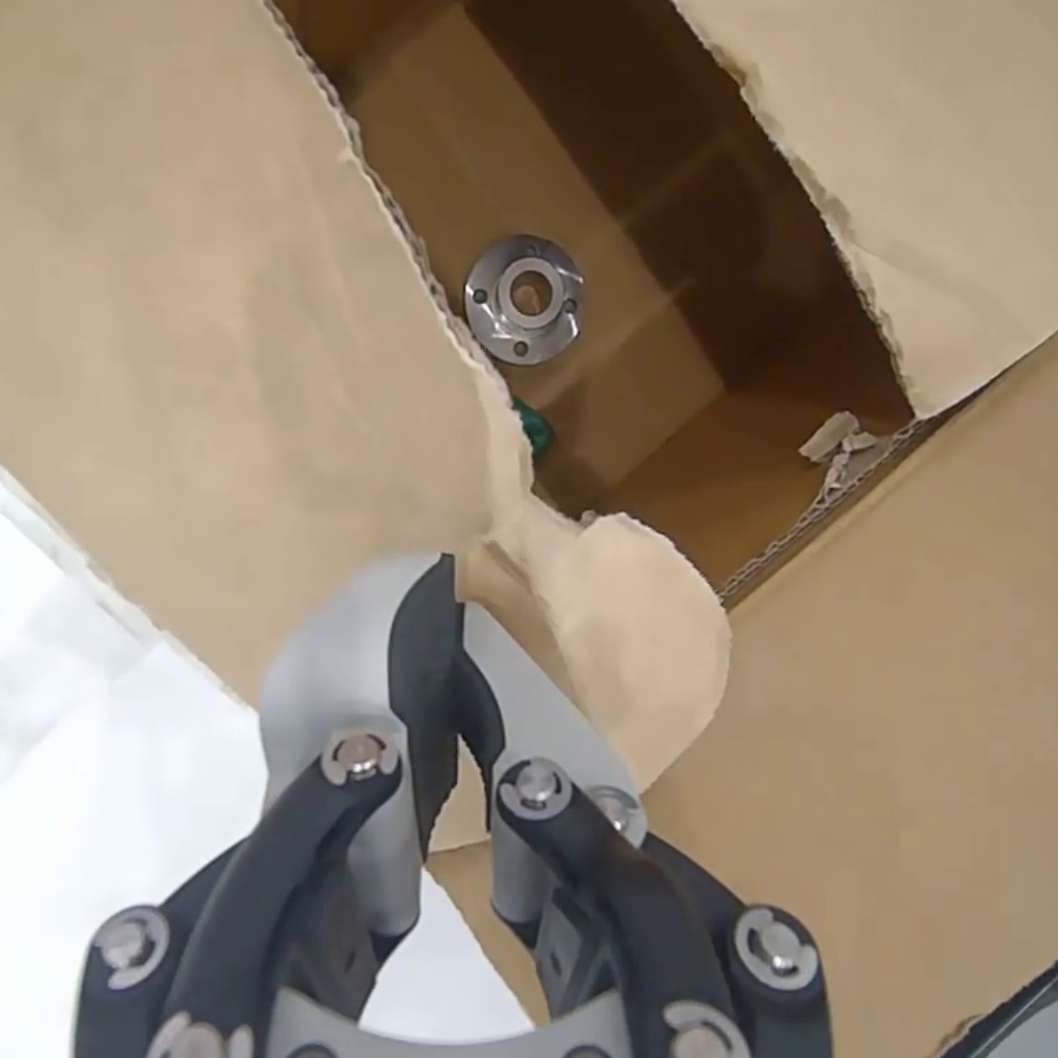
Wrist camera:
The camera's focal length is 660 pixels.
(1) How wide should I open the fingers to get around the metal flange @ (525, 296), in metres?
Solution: 0.057 metres
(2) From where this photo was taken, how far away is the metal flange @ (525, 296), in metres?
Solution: 0.302 metres
